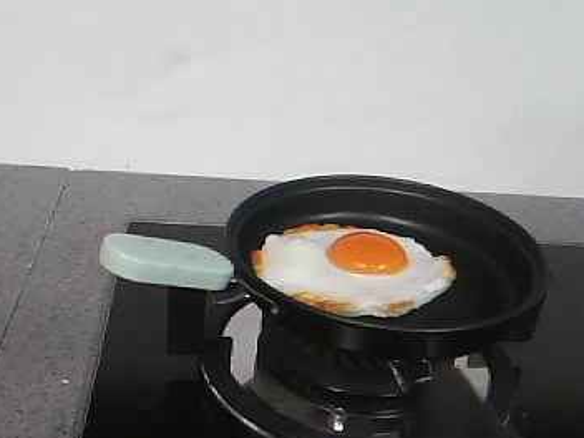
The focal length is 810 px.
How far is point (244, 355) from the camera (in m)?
0.462
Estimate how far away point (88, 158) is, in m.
0.708
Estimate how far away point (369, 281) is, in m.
0.423
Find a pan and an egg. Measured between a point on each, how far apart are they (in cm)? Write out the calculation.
Pan: pixel (493, 269), depth ≈ 44.3 cm
Egg: pixel (354, 271), depth ≈ 42.9 cm
Offset in the image plane ≈ 7.8 cm
Depth offset = 44.3 − 42.9 = 1.4 cm
Distance = √(offset in the image plane² + depth offset²) = √(7.8² + 1.4²) = 7.9 cm
